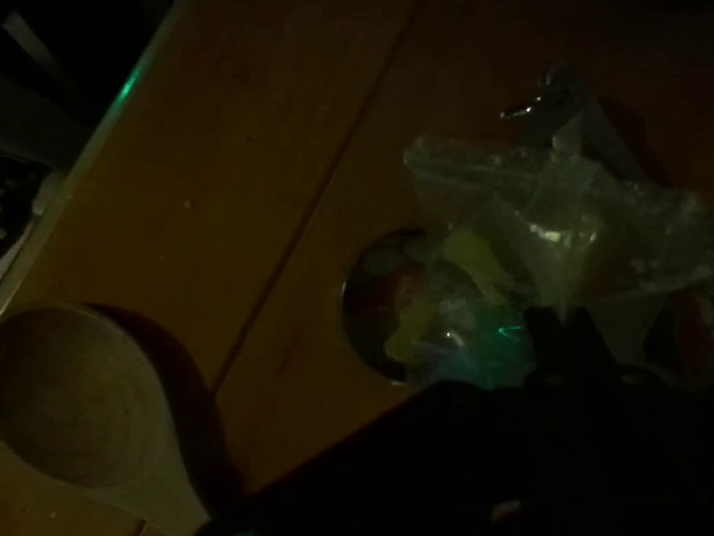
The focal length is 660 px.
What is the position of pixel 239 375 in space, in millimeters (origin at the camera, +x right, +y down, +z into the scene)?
(-47, 43, 273)

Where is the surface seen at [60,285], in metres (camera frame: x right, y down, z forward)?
(-0.111, 0.007, 0.265)

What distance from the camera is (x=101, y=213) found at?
26.9 cm

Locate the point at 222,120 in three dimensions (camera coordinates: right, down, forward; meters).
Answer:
(-0.054, -0.060, 0.278)

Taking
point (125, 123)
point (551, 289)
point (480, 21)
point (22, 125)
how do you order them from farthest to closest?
point (22, 125), point (480, 21), point (125, 123), point (551, 289)

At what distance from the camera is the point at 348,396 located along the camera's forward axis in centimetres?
27.8

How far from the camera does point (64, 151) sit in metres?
1.066

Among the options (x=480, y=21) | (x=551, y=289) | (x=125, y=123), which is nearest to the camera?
(x=551, y=289)

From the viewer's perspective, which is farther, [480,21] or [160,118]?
[480,21]

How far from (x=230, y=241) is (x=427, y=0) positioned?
138mm

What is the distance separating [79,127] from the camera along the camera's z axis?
42.07 inches

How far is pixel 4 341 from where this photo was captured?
24.8 cm

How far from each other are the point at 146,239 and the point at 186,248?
0.015 metres

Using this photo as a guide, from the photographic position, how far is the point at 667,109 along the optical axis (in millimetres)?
310

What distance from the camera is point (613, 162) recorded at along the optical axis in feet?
0.889

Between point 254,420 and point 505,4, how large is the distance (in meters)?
0.215

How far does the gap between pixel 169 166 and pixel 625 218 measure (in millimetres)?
181

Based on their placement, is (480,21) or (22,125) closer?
(480,21)

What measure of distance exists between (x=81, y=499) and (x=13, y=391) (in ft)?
0.157

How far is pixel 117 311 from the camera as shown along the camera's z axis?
0.877 feet

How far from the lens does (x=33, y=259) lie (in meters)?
0.266

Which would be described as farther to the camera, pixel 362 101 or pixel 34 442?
pixel 362 101

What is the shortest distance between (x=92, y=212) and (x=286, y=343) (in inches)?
3.52
